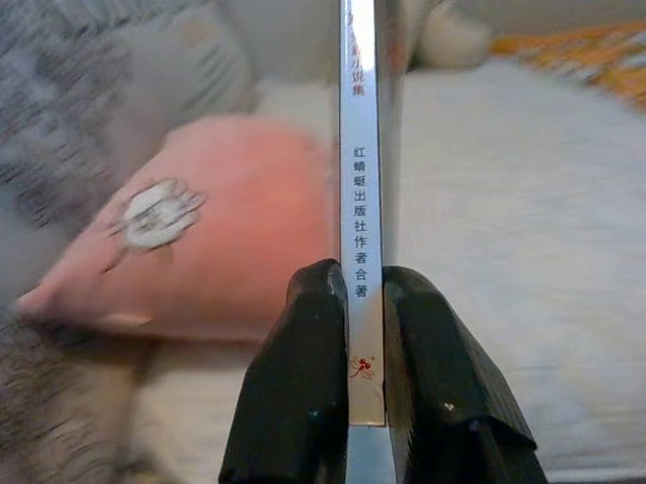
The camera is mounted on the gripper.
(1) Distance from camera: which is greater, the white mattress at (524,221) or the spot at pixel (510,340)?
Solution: the white mattress at (524,221)
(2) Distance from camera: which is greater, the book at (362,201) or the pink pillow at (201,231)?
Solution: the pink pillow
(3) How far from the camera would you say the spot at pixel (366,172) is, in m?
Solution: 0.10 m
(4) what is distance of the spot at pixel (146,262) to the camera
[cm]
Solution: 32 cm
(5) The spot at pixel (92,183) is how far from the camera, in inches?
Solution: 17 in
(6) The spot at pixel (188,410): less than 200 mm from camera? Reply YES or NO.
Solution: NO
